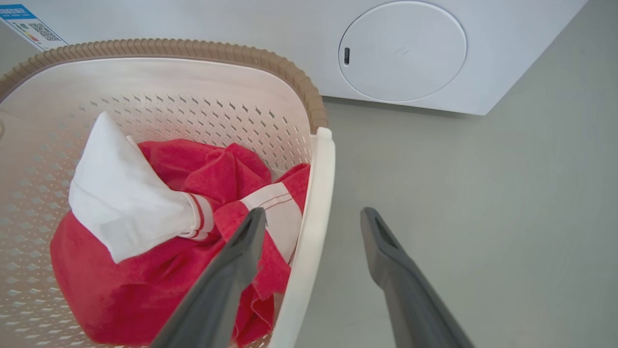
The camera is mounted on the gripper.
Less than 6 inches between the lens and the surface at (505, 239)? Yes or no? No
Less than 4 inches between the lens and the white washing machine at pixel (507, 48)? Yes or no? No
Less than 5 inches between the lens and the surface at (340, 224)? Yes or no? No
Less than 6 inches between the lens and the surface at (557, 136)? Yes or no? No
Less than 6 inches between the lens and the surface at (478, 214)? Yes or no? No
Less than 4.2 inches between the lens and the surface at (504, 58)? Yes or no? No
